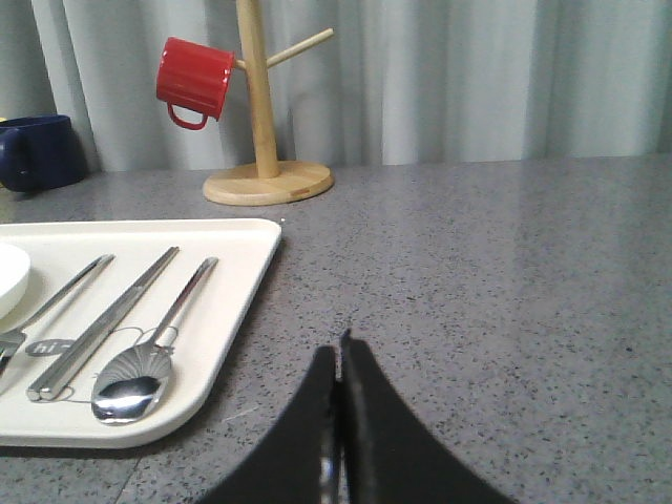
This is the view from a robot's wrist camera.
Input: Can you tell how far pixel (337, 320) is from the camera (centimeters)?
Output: 32.3 cm
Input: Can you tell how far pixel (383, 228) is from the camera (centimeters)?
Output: 46.2 cm
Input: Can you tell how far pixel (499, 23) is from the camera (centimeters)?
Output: 59.0 cm
